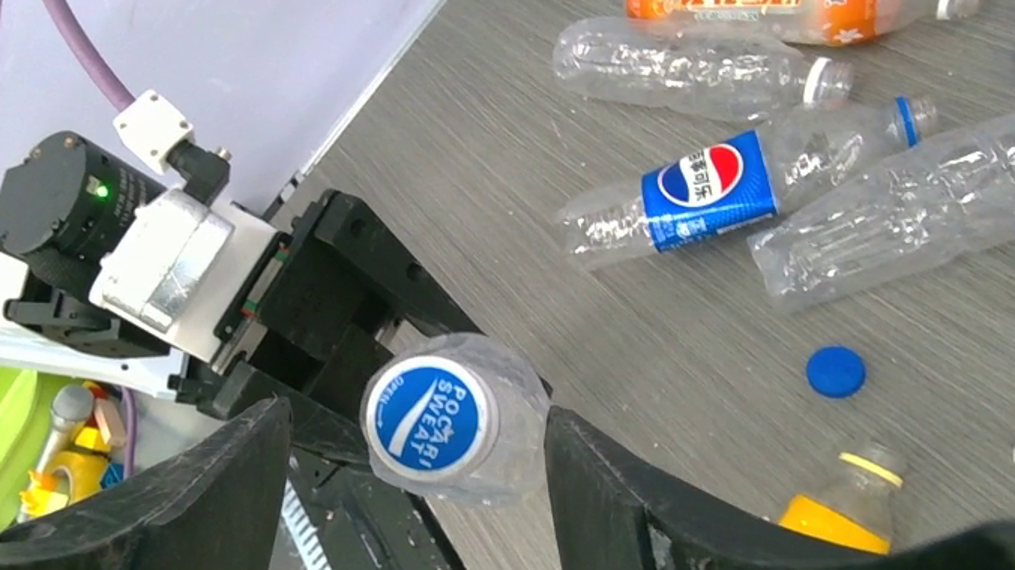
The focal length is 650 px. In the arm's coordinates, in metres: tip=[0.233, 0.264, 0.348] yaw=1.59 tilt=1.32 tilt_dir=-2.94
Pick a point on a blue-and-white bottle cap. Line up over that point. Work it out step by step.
Blue-and-white bottle cap: at (430, 419)
Going straight down, the gripper lands at: (413, 415)
Error right in the picture ≈ 0.004 m
Error up in the picture ≈ -0.001 m
Picture right, in the arm's axes = (cos(yaw), sin(yaw)) = (cos(1.59), sin(1.59)) = (-0.019, 1.000)
Picture up, in the arm's axes = (-sin(yaw), cos(yaw)) = (-1.000, -0.019)
Move = error right × picture right + error up × picture up = 0.004 × (-0.019, 1.000) + (-0.001) × (-1.000, -0.019) = (0.001, 0.004) m
Goal = tip + move = (0.233, 0.264) + (0.001, 0.004) = (0.234, 0.268) m
Length of the move = √(0.001² + 0.004²) = 0.004 m
Already lined up (within 0.02 m)? 0.004 < 0.02, so yes
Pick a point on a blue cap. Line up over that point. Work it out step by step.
Blue cap: at (837, 366)
Going straight down, the gripper lands at: (413, 415)
Error right in the picture ≈ 0.080 m
Error up in the picture ≈ 0.090 m
Picture right, in the arm's axes = (cos(yaw), sin(yaw)) = (cos(1.59), sin(1.59)) = (-0.019, 1.000)
Picture up, in the arm's axes = (-sin(yaw), cos(yaw)) = (-1.000, -0.019)
Move = error right × picture right + error up × picture up = 0.080 × (-0.019, 1.000) + 0.090 × (-1.000, -0.019) = (-0.092, 0.078) m
Goal = tip + move = (0.233, 0.264) + (-0.092, 0.078) = (0.141, 0.342) m
Length of the move = √((-0.092)² + 0.078²) = 0.121 m
Already lined up (within 0.02 m)? 0.121 ≥ 0.02, so no
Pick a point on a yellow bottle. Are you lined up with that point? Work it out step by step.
Yellow bottle: at (841, 513)
Going straight down, the gripper lands at: (413, 415)
Error right in the picture ≈ 0.066 m
Error up in the picture ≈ 0.003 m
Picture right, in the arm's axes = (cos(yaw), sin(yaw)) = (cos(1.59), sin(1.59)) = (-0.019, 1.000)
Picture up, in the arm's axes = (-sin(yaw), cos(yaw)) = (-1.000, -0.019)
Move = error right × picture right + error up × picture up = 0.066 × (-0.019, 1.000) + 0.003 × (-1.000, -0.019) = (-0.004, 0.066) m
Goal = tip + move = (0.233, 0.264) + (-0.004, 0.066) = (0.229, 0.330) m
Length of the move = √((-0.004)² + 0.066²) = 0.066 m
Lined up (within 0.02 m)? 0.066 ≥ 0.02, so no
